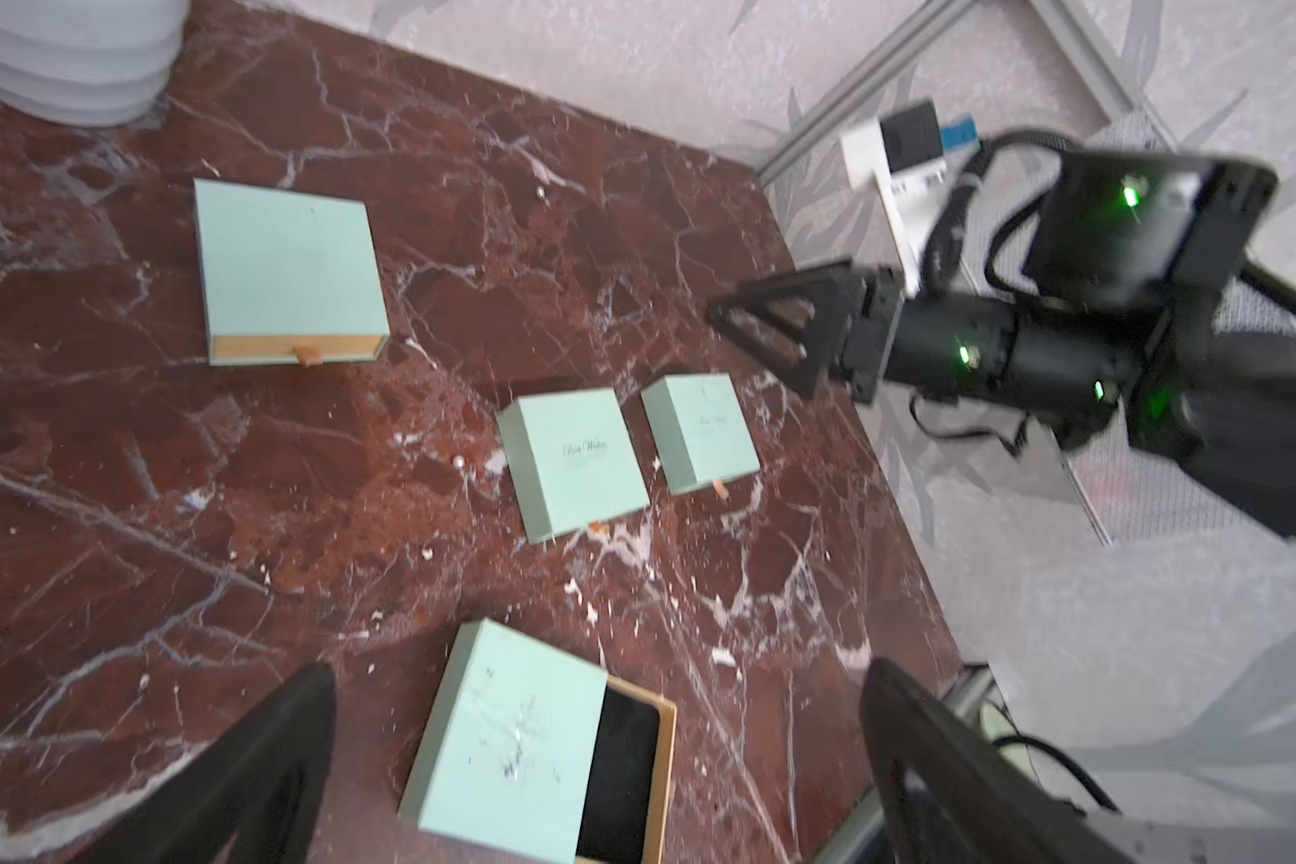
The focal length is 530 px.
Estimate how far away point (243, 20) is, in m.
0.393
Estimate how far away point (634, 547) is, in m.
0.425
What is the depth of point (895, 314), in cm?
26.9
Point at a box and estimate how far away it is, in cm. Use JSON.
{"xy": [294, 300], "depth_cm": 30.3}
